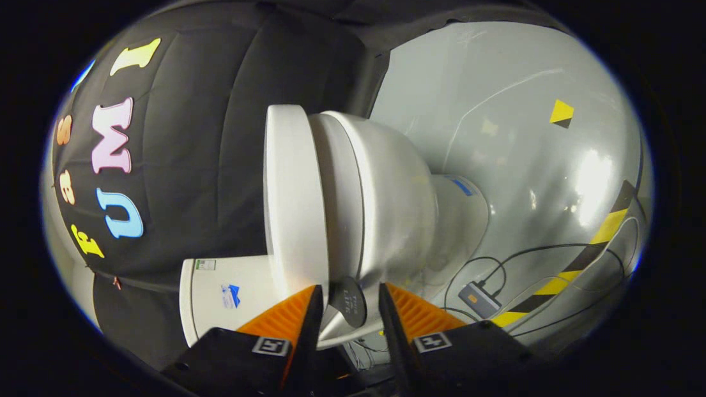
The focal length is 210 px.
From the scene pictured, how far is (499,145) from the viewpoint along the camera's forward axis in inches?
14.91

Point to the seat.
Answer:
[341,210]

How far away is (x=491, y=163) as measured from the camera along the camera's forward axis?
0.407 m

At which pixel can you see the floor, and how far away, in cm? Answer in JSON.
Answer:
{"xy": [510, 121], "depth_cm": 34.1}

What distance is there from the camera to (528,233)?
1.067 ft

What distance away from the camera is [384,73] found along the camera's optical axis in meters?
0.740

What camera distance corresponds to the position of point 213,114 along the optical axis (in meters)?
0.577

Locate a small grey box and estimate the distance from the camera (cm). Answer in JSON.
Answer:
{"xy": [478, 299], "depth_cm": 37.5}

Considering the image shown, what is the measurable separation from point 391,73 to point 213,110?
69.5cm

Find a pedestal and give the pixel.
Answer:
(462, 217)

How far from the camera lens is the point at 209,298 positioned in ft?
1.139

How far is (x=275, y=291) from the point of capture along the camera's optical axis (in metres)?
0.431

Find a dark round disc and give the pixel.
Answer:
(349, 303)

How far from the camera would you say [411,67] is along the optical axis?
0.585 m

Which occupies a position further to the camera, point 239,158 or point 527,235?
point 239,158

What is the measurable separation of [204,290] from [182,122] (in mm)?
654

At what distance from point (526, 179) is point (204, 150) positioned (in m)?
0.992

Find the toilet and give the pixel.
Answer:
(376, 204)

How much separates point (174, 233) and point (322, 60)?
1101mm

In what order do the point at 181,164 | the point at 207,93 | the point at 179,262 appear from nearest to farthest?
1. the point at 207,93
2. the point at 181,164
3. the point at 179,262

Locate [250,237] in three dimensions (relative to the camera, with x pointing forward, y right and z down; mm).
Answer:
(932, -508, 219)

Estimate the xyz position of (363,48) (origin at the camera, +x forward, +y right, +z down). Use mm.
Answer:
(692, 52, -763)

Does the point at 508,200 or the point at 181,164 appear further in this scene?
the point at 181,164
